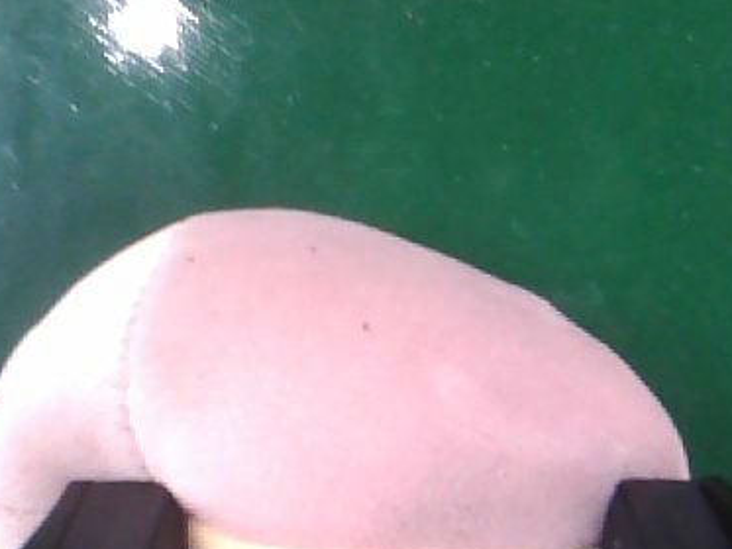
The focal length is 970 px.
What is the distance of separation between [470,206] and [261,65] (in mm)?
43

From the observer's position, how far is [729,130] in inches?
6.84

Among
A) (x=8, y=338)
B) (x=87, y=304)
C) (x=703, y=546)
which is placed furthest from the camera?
(x=8, y=338)

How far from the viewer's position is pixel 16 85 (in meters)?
0.16

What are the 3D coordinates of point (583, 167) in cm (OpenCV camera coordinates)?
(3.9, -1.9, 17.2)

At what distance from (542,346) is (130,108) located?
0.08m

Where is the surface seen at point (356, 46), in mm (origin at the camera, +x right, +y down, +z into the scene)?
(-2, -38, 163)

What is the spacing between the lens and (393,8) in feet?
0.55

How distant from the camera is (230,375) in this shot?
4.46 inches

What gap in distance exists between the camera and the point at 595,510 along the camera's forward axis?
11.4 cm

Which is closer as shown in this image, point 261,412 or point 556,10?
point 261,412

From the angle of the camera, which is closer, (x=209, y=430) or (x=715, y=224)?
(x=209, y=430)

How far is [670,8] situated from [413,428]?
101 mm

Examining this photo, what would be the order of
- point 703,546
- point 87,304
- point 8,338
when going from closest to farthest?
point 703,546, point 87,304, point 8,338

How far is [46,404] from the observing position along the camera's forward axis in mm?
118

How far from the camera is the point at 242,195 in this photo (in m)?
0.17

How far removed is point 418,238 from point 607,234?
0.112 ft

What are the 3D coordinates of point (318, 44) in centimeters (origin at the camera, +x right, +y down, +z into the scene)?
(-0.8, -3.9, 16.5)

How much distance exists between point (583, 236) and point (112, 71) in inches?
3.36

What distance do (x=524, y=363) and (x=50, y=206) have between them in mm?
83

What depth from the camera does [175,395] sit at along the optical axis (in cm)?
11.2

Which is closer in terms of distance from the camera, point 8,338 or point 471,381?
point 471,381

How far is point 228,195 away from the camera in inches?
6.53
